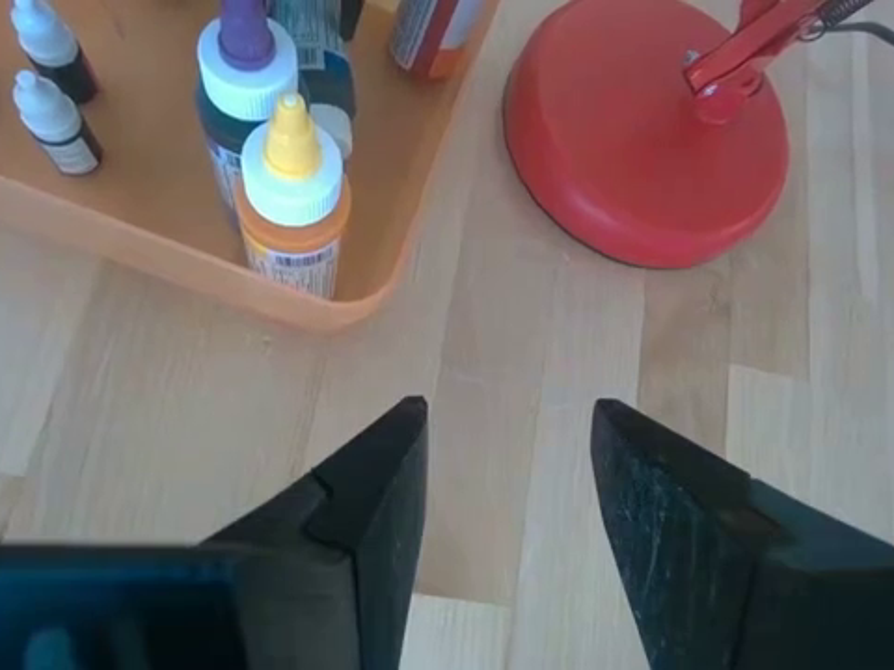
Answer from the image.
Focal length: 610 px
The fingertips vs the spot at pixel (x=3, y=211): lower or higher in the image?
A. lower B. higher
A

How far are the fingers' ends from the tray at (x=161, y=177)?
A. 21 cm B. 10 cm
A

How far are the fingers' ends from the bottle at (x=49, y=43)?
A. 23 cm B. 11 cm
A

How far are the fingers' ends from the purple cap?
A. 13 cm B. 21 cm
A

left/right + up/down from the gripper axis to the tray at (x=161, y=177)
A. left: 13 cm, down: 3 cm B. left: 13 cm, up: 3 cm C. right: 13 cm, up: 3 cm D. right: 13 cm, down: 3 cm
B

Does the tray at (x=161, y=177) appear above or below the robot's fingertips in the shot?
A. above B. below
A

